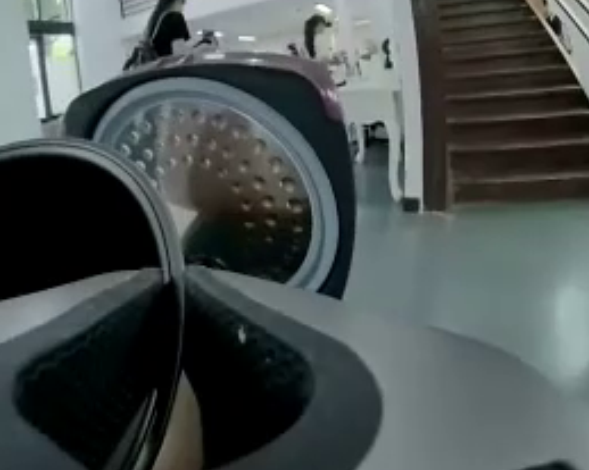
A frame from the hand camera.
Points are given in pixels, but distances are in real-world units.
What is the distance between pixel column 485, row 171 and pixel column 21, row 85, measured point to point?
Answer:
2517 mm
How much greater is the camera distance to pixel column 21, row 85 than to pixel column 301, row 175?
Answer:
333 mm
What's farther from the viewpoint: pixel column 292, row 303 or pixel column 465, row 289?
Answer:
pixel column 465, row 289
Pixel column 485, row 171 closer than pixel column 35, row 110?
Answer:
nope
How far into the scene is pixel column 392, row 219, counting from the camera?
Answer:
2241 mm
